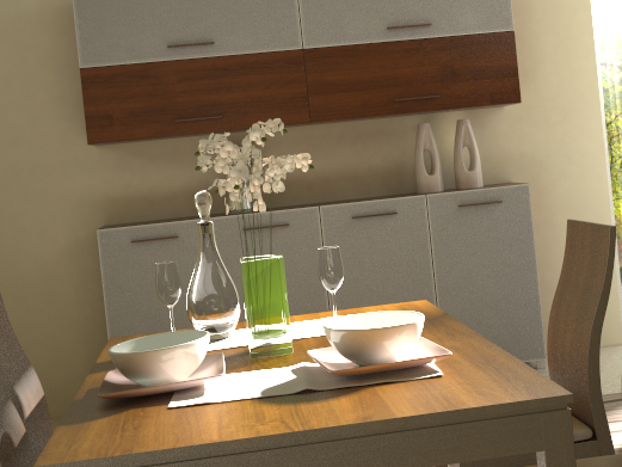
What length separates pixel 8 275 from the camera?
583 cm

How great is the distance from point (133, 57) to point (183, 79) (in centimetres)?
28

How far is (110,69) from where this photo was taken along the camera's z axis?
5.47 metres

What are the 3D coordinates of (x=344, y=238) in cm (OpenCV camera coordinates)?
(18, 2, 564)

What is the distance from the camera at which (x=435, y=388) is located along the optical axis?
218cm

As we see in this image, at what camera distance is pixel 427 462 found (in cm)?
200

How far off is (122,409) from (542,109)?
14.0 ft

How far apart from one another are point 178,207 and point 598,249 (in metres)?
3.34

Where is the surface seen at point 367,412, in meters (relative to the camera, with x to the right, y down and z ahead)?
(0.11, 0.34, 2.05)

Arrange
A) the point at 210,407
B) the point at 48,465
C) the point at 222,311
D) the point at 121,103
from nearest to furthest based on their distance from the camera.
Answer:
the point at 48,465 → the point at 210,407 → the point at 222,311 → the point at 121,103

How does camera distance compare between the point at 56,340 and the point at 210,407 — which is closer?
the point at 210,407

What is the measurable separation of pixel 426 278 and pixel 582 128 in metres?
1.33

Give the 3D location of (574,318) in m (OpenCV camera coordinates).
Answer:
(0.75, 0.24, 3.01)

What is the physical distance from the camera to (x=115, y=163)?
584cm

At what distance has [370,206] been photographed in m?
5.64

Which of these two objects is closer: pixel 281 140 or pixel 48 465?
pixel 48 465

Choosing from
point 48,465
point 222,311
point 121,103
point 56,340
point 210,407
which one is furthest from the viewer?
point 56,340

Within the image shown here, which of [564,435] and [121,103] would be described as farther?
[121,103]

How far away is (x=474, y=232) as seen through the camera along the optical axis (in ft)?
18.7

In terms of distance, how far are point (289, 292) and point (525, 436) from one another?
3.65m

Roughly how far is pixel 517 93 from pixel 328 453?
158 inches

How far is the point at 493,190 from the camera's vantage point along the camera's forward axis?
5695 millimetres

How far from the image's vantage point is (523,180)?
6.06 meters
